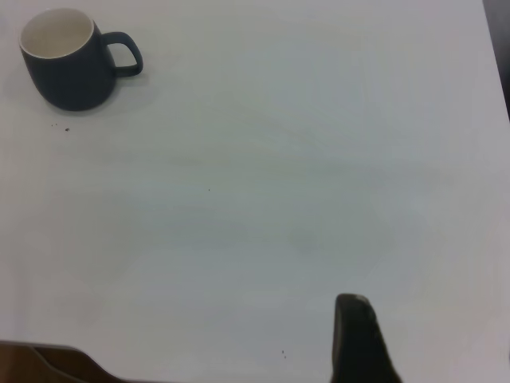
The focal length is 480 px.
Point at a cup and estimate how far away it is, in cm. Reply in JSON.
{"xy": [73, 71], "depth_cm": 51.5}
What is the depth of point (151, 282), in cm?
47.3
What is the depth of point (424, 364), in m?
0.44
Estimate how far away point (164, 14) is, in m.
0.64
